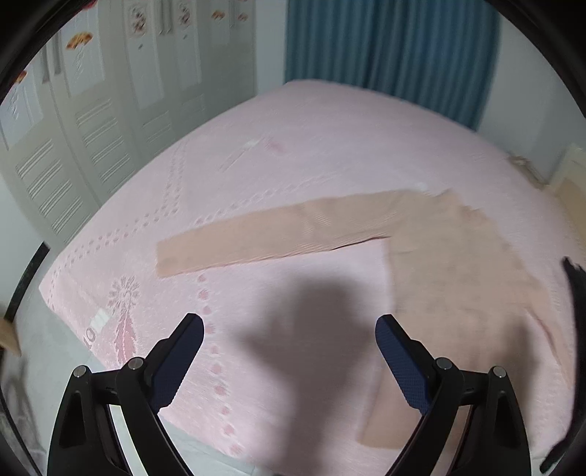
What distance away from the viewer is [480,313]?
0.838 ft

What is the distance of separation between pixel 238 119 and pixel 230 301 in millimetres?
643

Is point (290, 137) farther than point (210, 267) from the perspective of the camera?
Yes

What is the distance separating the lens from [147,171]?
1.527ft

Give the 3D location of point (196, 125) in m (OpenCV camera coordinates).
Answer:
(-0.681, -0.944, 1.348)

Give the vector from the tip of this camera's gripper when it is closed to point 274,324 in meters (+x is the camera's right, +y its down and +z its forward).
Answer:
(-0.018, 0.048, 0.127)

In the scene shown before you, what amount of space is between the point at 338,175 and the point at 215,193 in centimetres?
25.1

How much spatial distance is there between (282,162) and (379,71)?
5.497 feet

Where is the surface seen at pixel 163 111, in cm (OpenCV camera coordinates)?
(-77.5, -87.8, 101.7)

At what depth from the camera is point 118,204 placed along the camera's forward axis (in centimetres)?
39.0

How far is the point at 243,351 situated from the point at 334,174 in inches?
14.94

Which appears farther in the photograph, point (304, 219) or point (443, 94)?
point (443, 94)

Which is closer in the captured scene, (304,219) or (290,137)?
(304,219)

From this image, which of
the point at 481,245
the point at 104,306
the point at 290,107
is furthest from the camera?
the point at 290,107

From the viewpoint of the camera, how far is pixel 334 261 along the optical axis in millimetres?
316

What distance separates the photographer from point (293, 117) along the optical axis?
0.661 meters

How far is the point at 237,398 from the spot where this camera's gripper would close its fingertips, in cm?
14.9

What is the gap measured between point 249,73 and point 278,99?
1.322 metres

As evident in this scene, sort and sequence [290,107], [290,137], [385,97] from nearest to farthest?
1. [290,137]
2. [290,107]
3. [385,97]

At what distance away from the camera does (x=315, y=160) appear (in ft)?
1.579

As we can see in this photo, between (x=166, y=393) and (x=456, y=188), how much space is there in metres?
0.690

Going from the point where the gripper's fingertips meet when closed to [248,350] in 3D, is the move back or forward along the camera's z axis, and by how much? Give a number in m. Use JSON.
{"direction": "forward", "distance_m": 0.106}

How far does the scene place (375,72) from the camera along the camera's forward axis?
1288 mm

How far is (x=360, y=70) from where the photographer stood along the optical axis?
1.339 meters

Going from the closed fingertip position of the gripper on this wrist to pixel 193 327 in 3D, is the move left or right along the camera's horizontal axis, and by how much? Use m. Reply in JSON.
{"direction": "left", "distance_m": 0.047}

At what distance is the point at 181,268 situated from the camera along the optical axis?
0.975 feet

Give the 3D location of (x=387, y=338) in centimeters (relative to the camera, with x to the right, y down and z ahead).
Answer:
(4.7, 4.1, 9.6)
